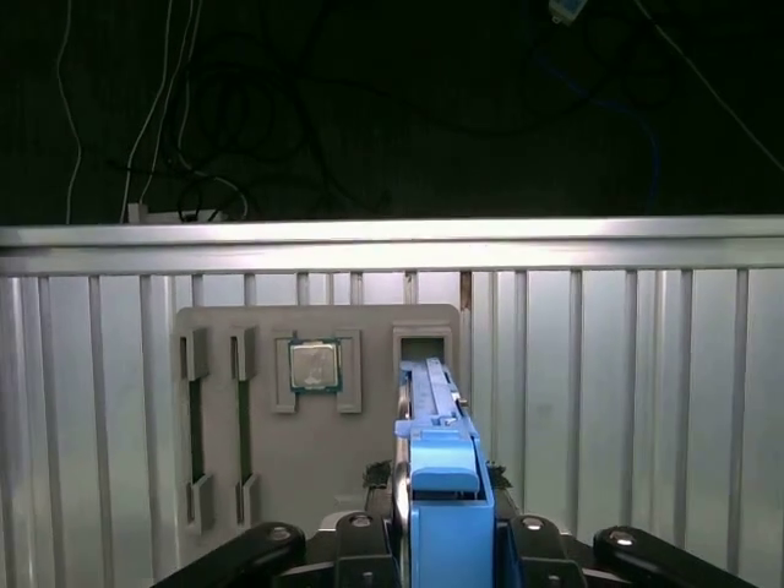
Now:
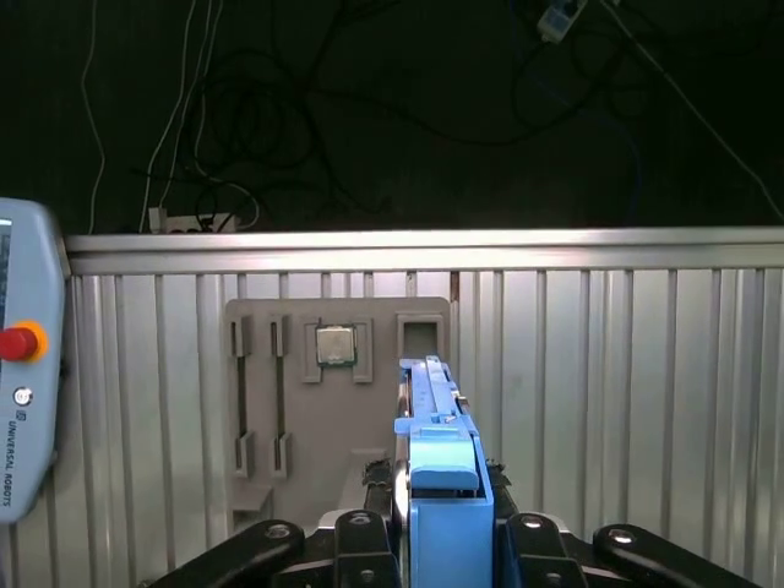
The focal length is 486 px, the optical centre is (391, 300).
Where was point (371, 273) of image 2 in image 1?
[360, 274]
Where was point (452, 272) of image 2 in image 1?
[462, 272]
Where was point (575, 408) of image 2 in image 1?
[617, 444]
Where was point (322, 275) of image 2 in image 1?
[298, 275]
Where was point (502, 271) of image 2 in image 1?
[525, 271]
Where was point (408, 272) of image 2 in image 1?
[407, 272]
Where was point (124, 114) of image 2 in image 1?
[102, 103]
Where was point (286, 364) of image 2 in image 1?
[252, 389]
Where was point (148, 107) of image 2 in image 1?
[128, 95]
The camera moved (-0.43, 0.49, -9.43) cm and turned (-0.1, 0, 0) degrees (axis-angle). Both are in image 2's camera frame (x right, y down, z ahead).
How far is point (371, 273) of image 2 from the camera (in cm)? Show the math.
In image 1: (360, 274)
Lens distortion: small
Corrected for the turn = (360, 274) rotated by (0.1, 0, 0) degrees = (360, 273)
Disparity in x = 360 - 371 = -11 px
Pixels from centre = 360 - 391 = -31 px
Depth = (focal length · move right - pixels from centre · move ahead) / disparity = (486 · (-0.43) - (-31) · (-9.43)) / (-11) = (-208.98 - 292.33) / (-11) = -501.31 / (-11) = 45.6 cm
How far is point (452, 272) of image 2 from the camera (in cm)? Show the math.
In image 1: (462, 272)
Lens distortion: small
Corrected for the turn = (462, 272) rotated by (0.1, 0, 0) degrees = (462, 271)
Disparity in x = 462 - 452 = 10 px
Pixels from centre = 462 - 391 = 71 px
Depth = (focal length · move right - pixels from centre · move ahead) / disparity = (486 · (-0.43) - 71 · (-9.43)) / 10 = (-208.98 - (-669.53)) / 10 = 460.55 / 10 = 46.1 cm
